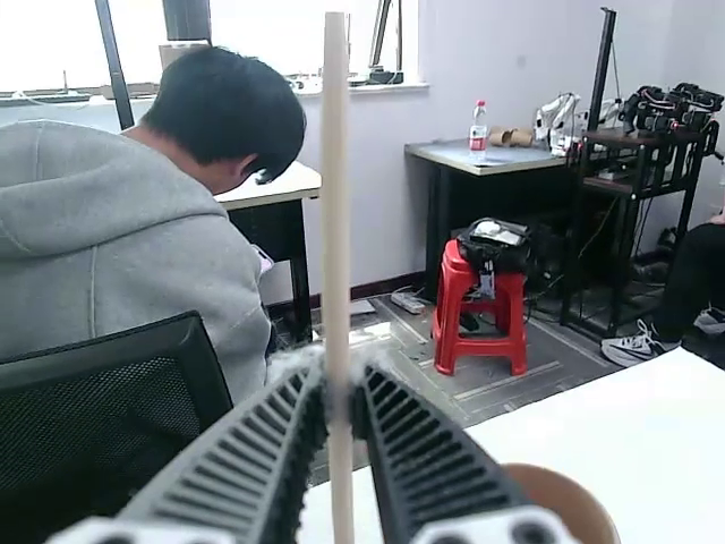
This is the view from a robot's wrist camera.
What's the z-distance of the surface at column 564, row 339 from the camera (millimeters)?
~2124 millimeters.
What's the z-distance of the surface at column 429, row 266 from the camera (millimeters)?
~2808 millimeters.
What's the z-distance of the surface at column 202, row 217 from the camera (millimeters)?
~659 millimeters.
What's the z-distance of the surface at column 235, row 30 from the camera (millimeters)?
~2214 millimeters.
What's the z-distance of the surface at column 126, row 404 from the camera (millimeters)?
~460 millimeters.
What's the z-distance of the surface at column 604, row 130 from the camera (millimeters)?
~2272 millimeters.
